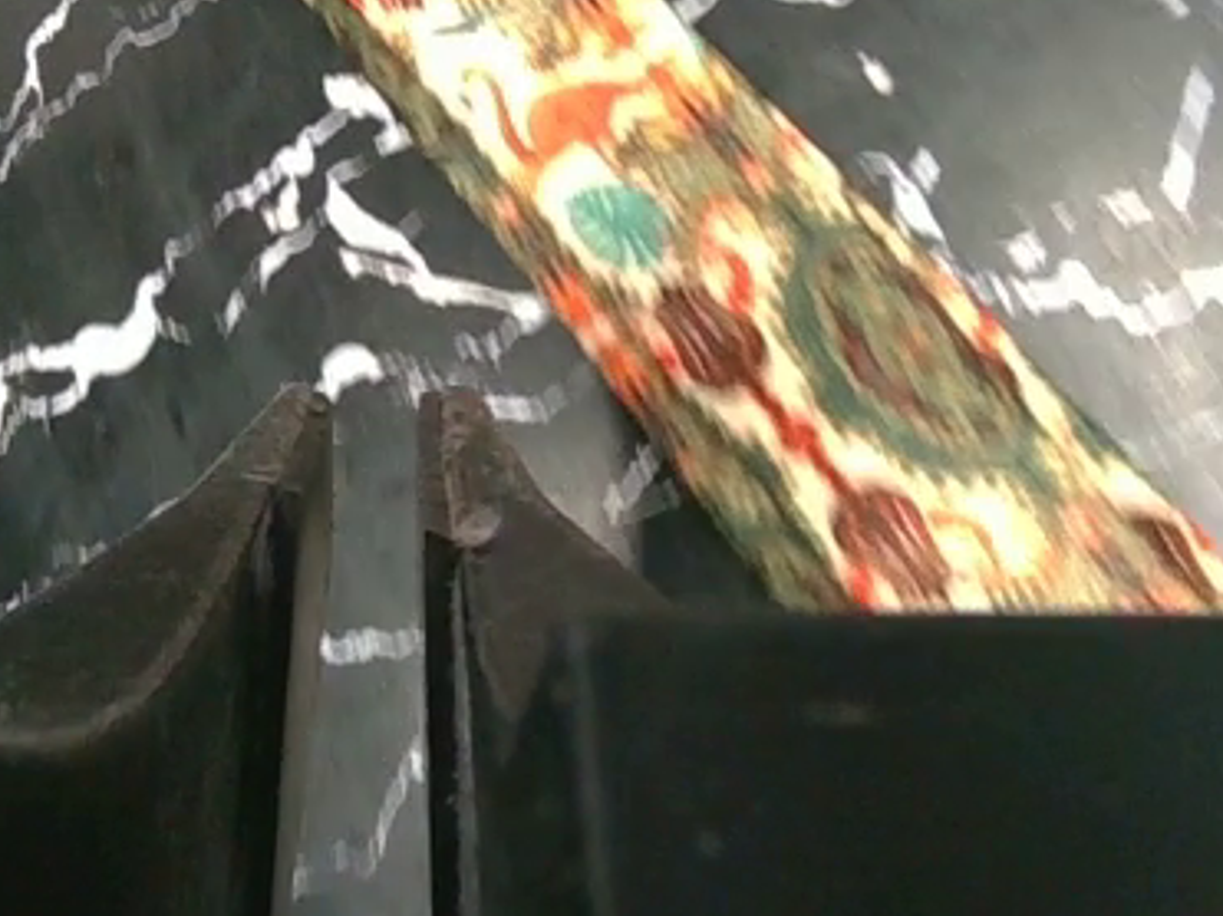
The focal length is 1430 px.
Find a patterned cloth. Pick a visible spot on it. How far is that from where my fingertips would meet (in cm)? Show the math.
Where the fingertips would meet: at (365, 418), depth ≈ 14.9 cm
Patterned cloth: at (888, 456), depth ≈ 18.8 cm
Forward = object depth - fingertip depth = 18.8 - 14.9 = 3.9 cm
Right of the fingertips ≈ 6.7 cm
Down from the fingertips ≈ 1.0 cm
Straight-line distance = √(forward² + right² + down²) = √(3.9² + 6.7² + 1.0²) = 7.8 cm
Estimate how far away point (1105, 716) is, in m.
0.03
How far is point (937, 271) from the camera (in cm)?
19.8
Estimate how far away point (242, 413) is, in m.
0.23
